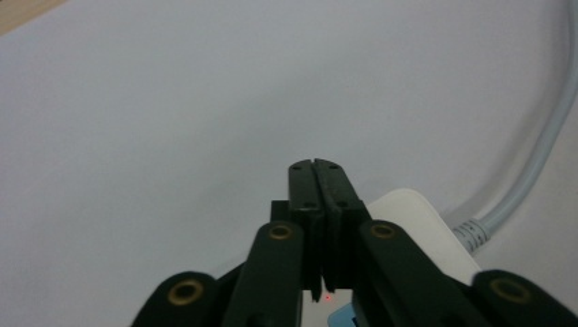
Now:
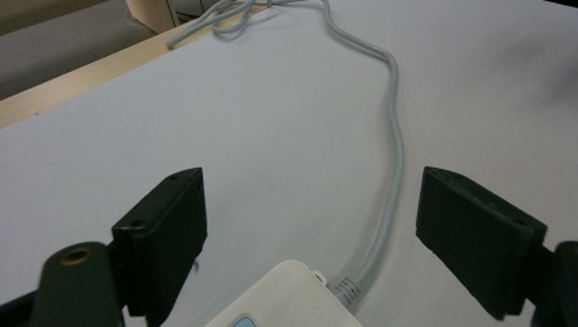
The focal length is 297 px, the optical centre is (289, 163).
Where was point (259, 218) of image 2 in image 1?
[361, 131]
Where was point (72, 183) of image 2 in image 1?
[156, 64]
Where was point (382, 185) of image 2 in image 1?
[530, 110]
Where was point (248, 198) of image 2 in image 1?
[350, 104]
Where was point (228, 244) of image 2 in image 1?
[323, 155]
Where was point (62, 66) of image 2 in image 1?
out of view
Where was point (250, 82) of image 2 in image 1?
out of view
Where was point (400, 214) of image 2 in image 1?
[550, 152]
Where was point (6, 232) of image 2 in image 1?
[100, 109]
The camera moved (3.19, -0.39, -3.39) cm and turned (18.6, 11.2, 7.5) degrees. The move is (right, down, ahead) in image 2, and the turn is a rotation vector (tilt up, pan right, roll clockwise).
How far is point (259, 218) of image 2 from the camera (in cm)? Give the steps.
Same point in image 1: (361, 131)
Lens distortion: small
Corrected for the turn = (361, 131) rotated by (-18.6, -11.2, -7.5) degrees = (303, 223)
Shift in x = 303 - 259 = 44 px
Pixels from centre = 303 - 289 = 14 px
Depth = (focal length * move right - pixels from centre * move ahead) / shift = (297 * 3.19 - 14 * (-3.39)) / 44 = (947.43 - (-47.46)) / 44 = 994.89 / 44 = 22.6 cm
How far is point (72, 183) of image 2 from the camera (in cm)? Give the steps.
Same point in image 1: (156, 64)
Lens distortion: small
Corrected for the turn = (156, 64) rotated by (-18.6, -11.2, -7.5) degrees = (80, 182)
Shift in x = 80 - 72 = 8 px, too small to triangulate
Estimated depth ≈ 24.7 cm
